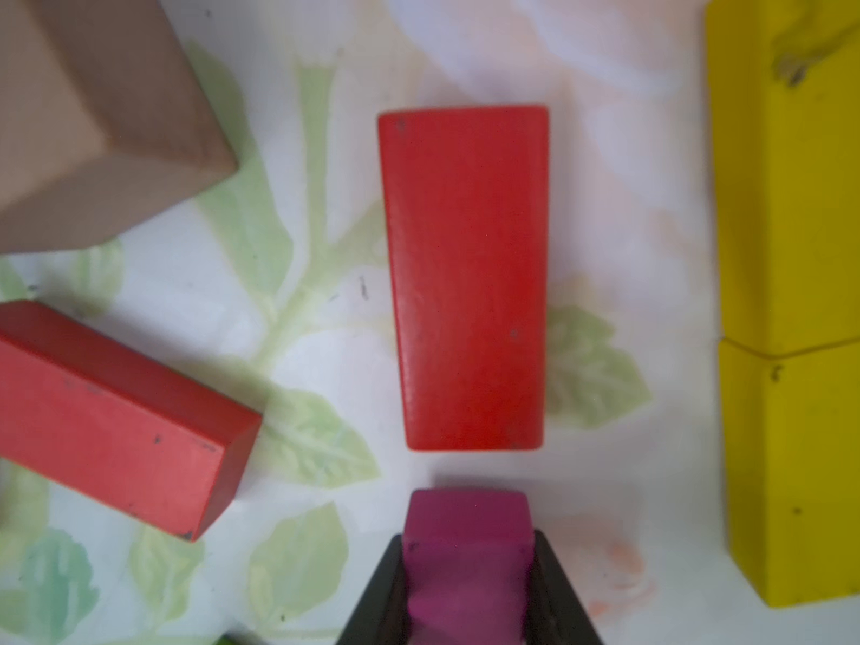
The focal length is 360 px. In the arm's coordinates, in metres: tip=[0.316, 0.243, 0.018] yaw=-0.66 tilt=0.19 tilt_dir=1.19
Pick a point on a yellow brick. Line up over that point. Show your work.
Yellow brick: at (823, 409)
Going straight down, the gripper lands at: (468, 547)
Gap right in the image ≈ 0.070 m
Gap up in the image ≈ 0.043 m
Image right, in the arm's axes = (cos(yaw), sin(yaw)) = (cos(-0.66), sin(-0.66)) = (0.790, -0.613)
Image up, in the arm's axes = (-sin(yaw), cos(yaw)) = (0.613, 0.790)
Move = gap right * image right + gap up * image up = 0.070 * (0.790, -0.613) + 0.043 * (0.613, 0.790) = (0.082, -0.009) m
Goal = tip + move = (0.316, 0.243) + (0.082, -0.009) = (0.398, 0.234) m
Length of the move = sqrt(0.082^2 + (-0.009)^2) = 0.082 m
Already lined up (within 0.02 m)? 0.082 >= 0.02, so no
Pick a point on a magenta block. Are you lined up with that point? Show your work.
Magenta block: at (470, 529)
Going straight down, the gripper lands at: (468, 547)
Gap right in the image ≈ 0.001 m
Gap up in the image ≈ 0.015 m
Image right, in the arm's axes = (cos(yaw), sin(yaw)) = (cos(-0.66), sin(-0.66)) = (0.790, -0.613)
Image up, in the arm's axes = (-sin(yaw), cos(yaw)) = (0.613, 0.790)
Move = gap right * image right + gap up * image up = 0.001 * (0.790, -0.613) + 0.015 * (0.613, 0.790) = (0.010, 0.011) m
Goal = tip + move = (0.316, 0.243) + (0.010, 0.011) = (0.326, 0.254) m
Length of the move = sqrt(0.010^2 + 0.011^2) = 0.015 m
Lined up (within 0.02 m)? 0.015 < 0.02, so yes
